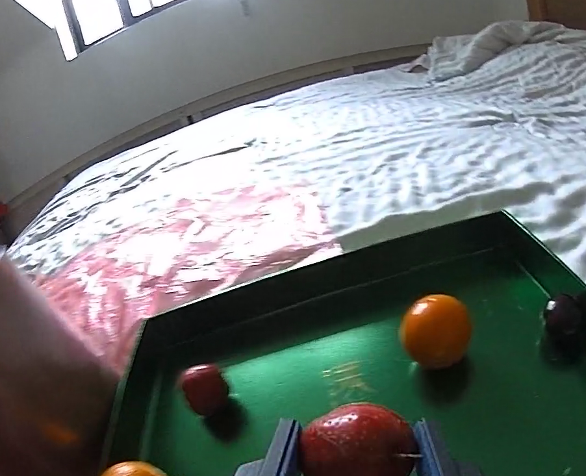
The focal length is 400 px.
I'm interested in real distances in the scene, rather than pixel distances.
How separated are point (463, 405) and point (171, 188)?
645 millimetres

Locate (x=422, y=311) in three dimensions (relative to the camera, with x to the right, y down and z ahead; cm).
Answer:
(7.0, 3.9, 20.6)

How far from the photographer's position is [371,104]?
0.86m

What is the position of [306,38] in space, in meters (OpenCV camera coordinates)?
(0.031, -0.976, 1.777)

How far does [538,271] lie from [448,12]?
194.0cm

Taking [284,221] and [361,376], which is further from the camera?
[284,221]

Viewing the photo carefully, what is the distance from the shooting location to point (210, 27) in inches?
68.81

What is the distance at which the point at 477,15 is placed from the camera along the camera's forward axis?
166.8 cm

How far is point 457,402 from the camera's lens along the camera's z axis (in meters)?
0.19

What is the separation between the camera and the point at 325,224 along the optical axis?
391 mm

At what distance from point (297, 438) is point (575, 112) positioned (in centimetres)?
68.3

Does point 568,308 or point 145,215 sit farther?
point 145,215

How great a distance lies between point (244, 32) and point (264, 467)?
2.00 m

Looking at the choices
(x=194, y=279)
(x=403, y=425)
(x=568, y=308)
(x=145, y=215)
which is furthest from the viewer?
(x=145, y=215)

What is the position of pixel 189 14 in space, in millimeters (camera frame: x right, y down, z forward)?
(-540, -1120, 1713)

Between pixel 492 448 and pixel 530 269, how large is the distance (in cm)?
14.7

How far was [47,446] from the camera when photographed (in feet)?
0.59

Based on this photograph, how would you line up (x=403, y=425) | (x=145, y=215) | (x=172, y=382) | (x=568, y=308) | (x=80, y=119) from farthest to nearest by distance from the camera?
(x=80, y=119) > (x=145, y=215) > (x=172, y=382) > (x=568, y=308) > (x=403, y=425)

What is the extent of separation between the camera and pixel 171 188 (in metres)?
0.72

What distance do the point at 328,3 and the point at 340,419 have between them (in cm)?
198.9

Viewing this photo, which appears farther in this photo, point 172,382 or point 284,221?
point 284,221

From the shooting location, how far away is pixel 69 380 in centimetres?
21.2

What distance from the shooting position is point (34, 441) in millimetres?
175
